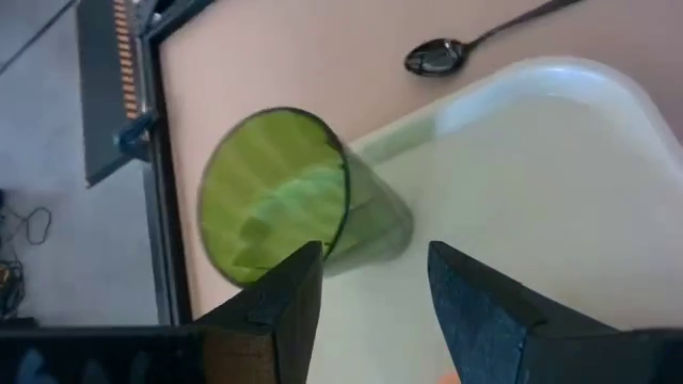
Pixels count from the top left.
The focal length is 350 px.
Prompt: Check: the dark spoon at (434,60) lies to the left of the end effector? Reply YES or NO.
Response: NO.

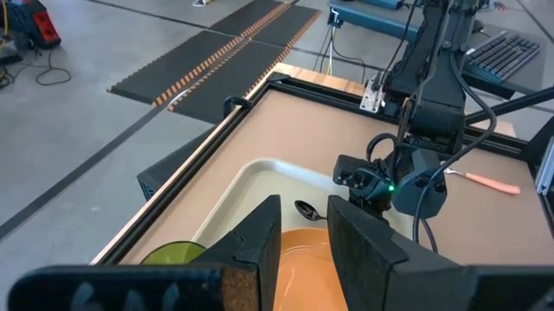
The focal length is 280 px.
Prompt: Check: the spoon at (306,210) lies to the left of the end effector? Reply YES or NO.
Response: NO.

